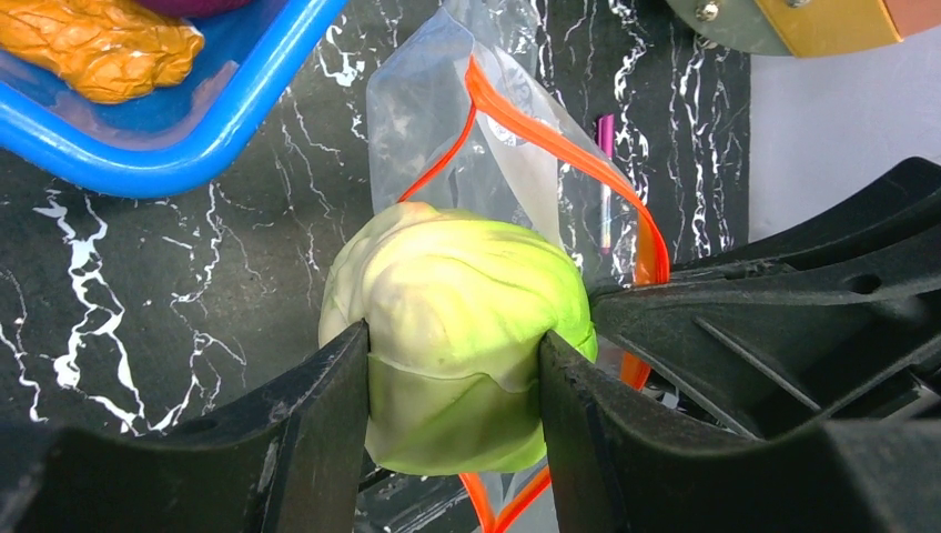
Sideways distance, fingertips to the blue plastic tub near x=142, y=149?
12.4 centimeters left, approximately.
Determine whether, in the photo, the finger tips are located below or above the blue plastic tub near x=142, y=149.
The finger tips appear below the blue plastic tub near x=142, y=149 in the photo.
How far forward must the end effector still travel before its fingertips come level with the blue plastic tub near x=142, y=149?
7.4 centimeters along the approach axis.
